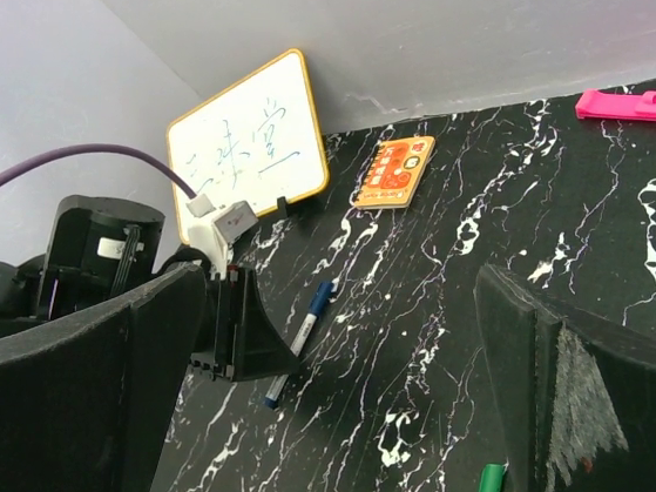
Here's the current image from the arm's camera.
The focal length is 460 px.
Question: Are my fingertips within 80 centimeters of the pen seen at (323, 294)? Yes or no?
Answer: yes

